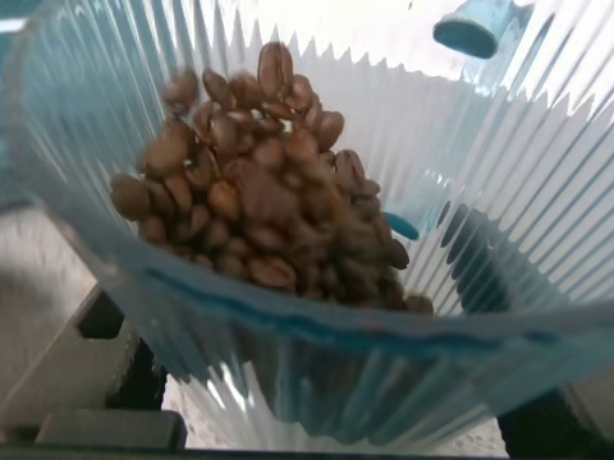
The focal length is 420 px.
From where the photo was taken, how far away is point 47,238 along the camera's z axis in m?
0.222

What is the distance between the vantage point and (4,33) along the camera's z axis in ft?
0.906

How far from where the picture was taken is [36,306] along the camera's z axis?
204mm

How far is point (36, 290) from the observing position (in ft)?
0.681

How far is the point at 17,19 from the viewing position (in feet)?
0.914

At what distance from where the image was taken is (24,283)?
20.9 cm

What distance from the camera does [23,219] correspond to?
8.88 inches

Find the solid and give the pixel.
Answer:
(262, 192)

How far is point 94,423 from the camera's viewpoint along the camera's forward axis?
5.9cm

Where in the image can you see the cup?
(393, 230)
